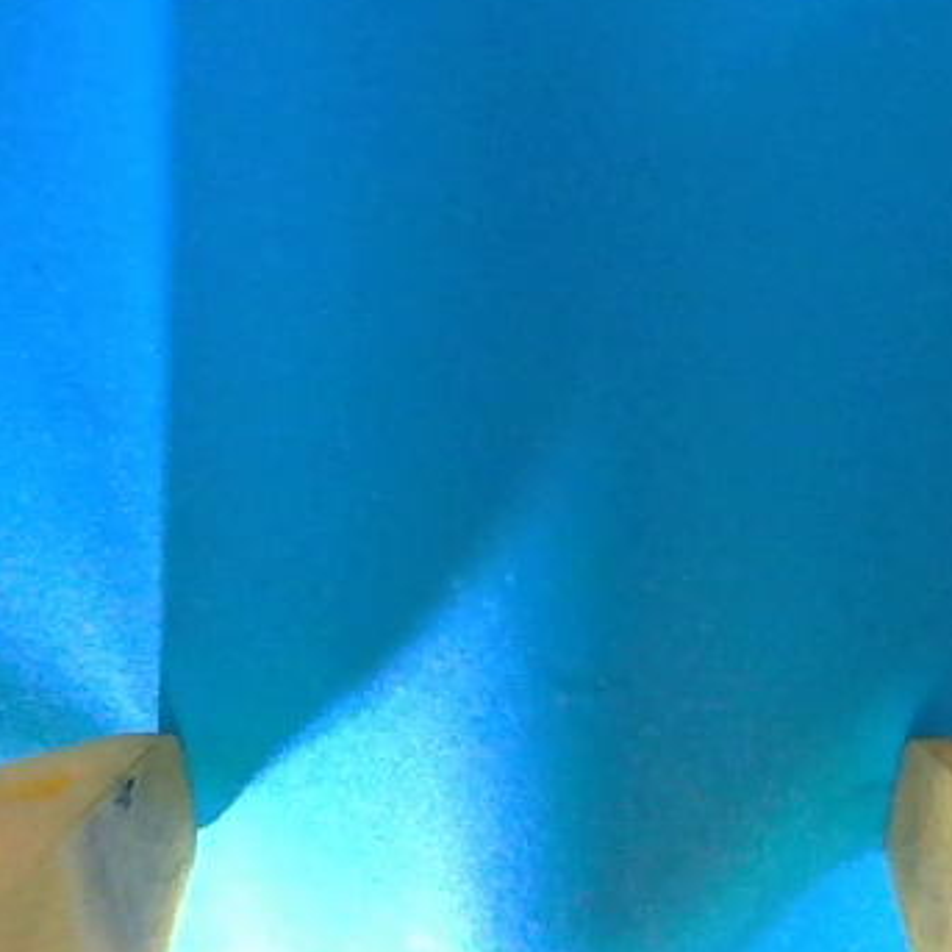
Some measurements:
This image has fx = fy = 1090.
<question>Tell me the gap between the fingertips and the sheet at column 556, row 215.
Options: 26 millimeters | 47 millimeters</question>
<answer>47 millimeters</answer>
